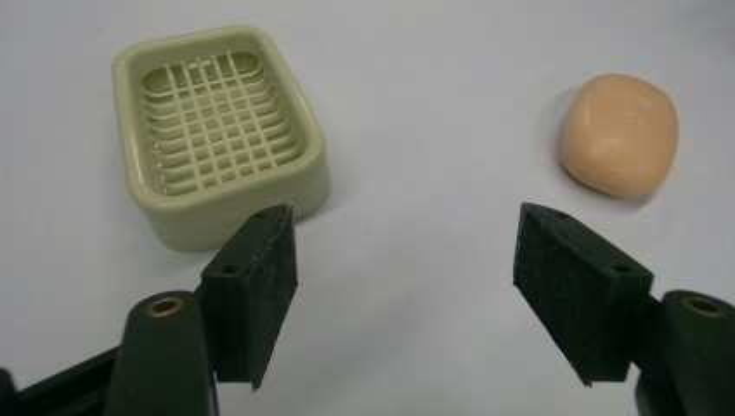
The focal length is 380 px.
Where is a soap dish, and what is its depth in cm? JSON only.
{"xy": [222, 137], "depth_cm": 19.5}
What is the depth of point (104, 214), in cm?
18.1
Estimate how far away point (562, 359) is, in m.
0.153
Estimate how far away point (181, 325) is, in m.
0.061
